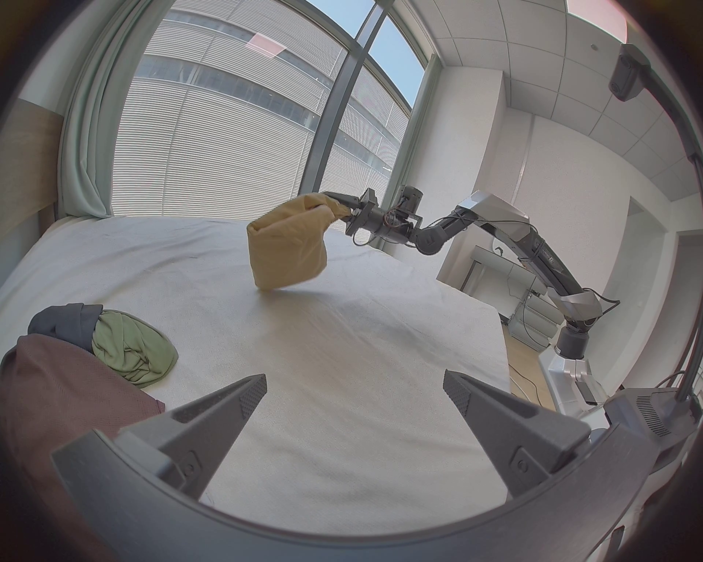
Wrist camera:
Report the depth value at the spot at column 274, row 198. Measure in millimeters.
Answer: Roughly 1305 millimeters.
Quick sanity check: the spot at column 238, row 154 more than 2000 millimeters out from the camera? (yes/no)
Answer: No.
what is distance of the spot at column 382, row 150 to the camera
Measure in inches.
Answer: Roughly 69.4 inches.
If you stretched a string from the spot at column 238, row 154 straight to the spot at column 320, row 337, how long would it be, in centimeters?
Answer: Roughly 126.3 centimeters.
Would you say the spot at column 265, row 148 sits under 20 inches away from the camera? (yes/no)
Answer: No.
